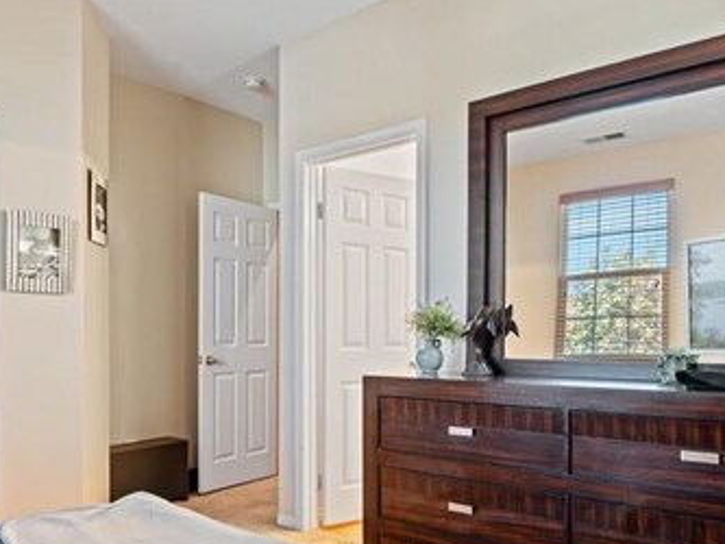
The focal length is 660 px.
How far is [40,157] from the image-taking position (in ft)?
10.8

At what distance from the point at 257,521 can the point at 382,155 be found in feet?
7.78

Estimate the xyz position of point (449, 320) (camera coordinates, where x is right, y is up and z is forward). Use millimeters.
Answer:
(370, -221, 2926)

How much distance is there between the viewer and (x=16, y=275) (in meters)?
3.11

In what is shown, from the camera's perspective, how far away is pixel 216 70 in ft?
14.7

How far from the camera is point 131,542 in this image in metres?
1.50

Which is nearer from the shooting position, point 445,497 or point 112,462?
point 445,497

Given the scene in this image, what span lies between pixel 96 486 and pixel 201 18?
2682 millimetres

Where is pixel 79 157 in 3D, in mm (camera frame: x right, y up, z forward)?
(-1508, 602, 3474)

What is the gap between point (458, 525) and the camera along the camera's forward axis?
2360 mm

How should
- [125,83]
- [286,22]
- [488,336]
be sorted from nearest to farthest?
[488,336], [286,22], [125,83]

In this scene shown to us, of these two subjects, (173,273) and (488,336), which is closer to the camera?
(488,336)

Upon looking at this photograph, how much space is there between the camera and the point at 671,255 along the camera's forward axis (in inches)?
101

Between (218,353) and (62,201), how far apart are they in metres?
1.73

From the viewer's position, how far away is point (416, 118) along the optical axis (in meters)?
3.40

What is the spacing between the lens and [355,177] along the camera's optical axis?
4.06 metres

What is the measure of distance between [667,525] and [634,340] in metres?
0.81

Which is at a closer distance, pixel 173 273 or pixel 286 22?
pixel 286 22

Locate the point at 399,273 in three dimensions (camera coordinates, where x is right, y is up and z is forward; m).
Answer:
(0.22, -0.02, 4.27)

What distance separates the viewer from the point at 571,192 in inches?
112

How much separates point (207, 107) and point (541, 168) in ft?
10.1

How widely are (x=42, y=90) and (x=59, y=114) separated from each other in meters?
0.14

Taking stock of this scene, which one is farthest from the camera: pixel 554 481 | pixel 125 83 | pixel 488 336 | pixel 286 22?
pixel 125 83
